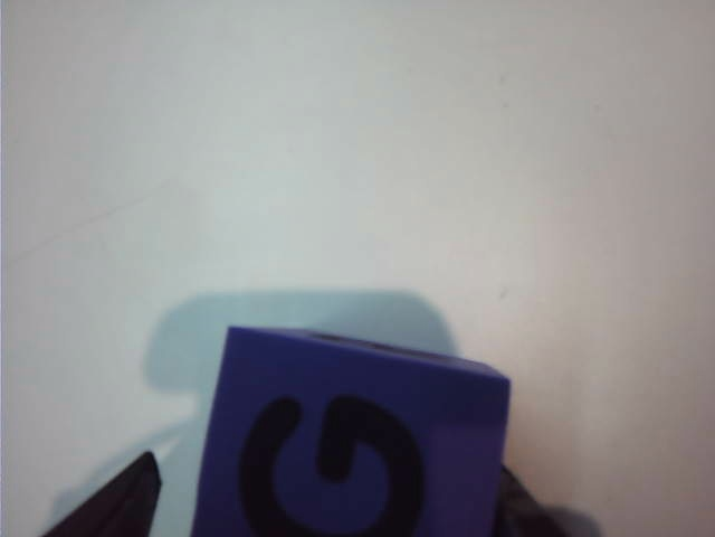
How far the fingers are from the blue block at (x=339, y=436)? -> 0.6 in from the fingertips.
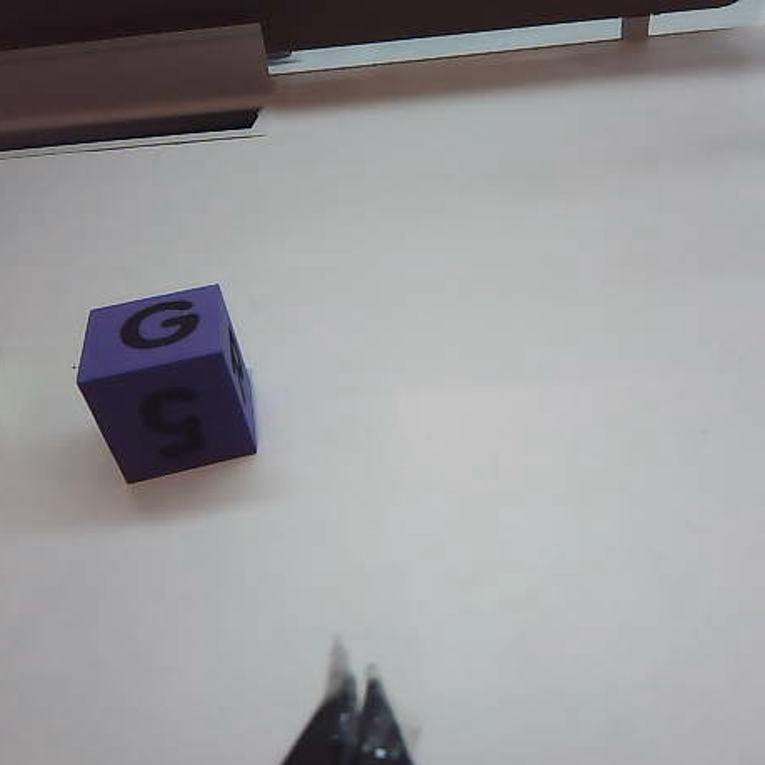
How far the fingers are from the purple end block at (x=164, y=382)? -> 7.8 in from the fingertips.
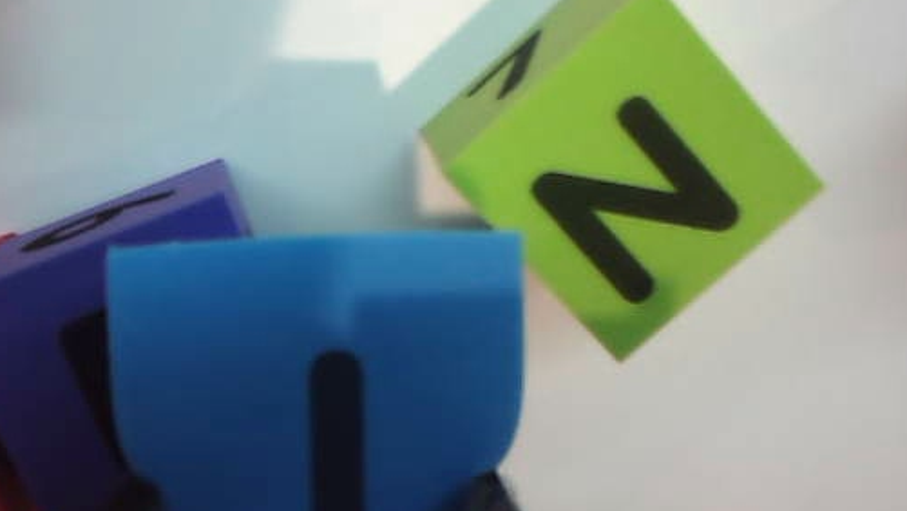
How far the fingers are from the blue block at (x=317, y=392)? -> 0.4 in from the fingertips.
